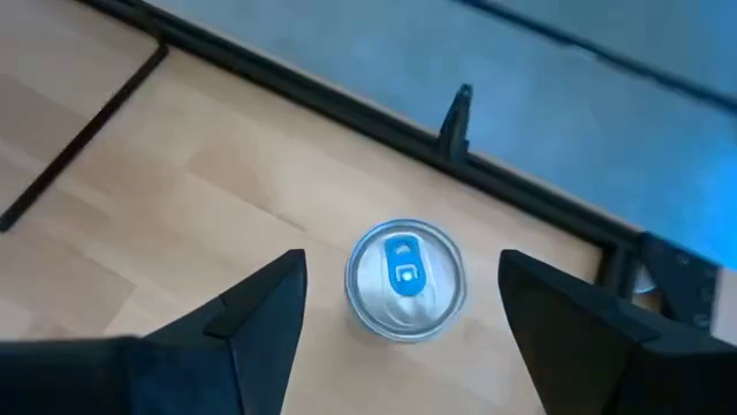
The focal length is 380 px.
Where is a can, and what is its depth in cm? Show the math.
Pixel: (405, 274)
Edge pixels: (405, 219), (405, 341)
Apparent span = 341 − 219 = 122 px
Physical span ≈ 5.3 cm
Depth = focal length × physical span / apparent span = 380 × 5.3 / 122 = 16.5 cm
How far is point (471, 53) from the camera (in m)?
1.28
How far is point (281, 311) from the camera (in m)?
0.08
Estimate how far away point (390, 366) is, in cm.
26.7
